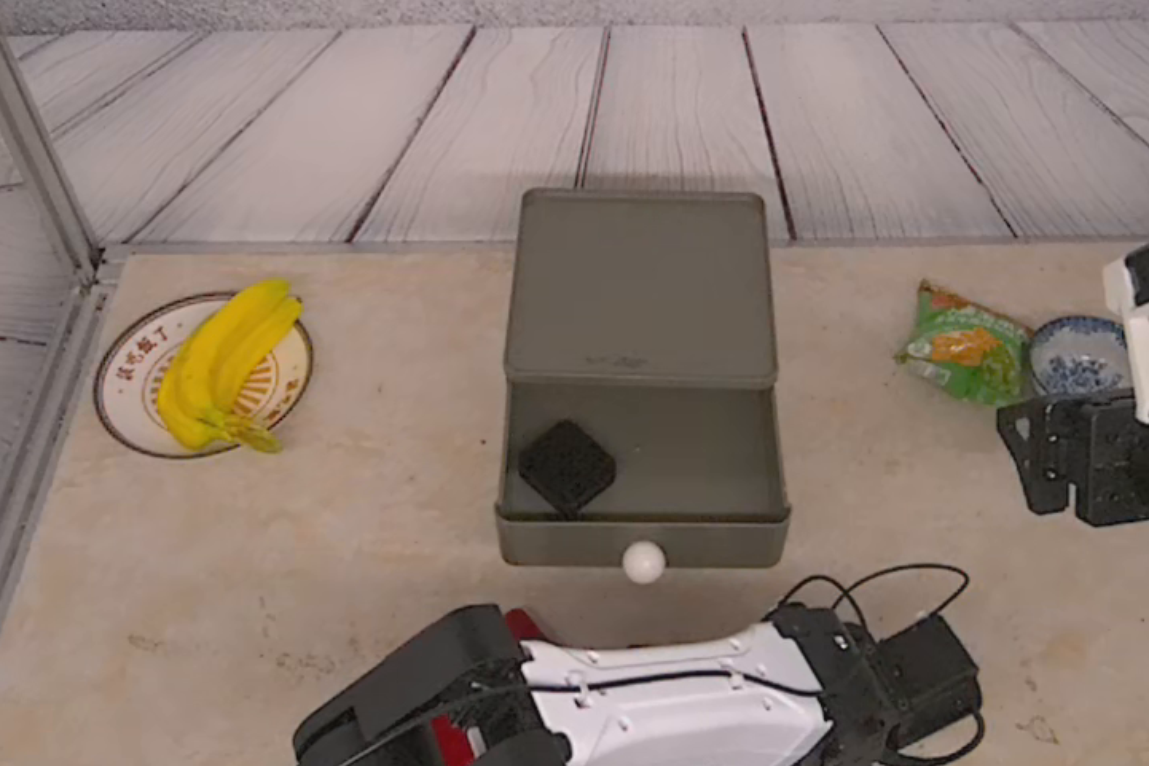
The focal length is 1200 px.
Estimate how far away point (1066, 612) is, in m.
0.976
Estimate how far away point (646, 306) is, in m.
0.899
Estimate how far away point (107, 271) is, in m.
1.260
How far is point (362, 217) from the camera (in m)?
1.246
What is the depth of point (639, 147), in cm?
118.2
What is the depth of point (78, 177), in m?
1.203
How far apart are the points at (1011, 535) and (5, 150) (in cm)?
97.8
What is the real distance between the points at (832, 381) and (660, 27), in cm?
36.5
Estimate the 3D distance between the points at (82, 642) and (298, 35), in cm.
55.0
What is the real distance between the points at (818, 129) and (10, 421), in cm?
82.6
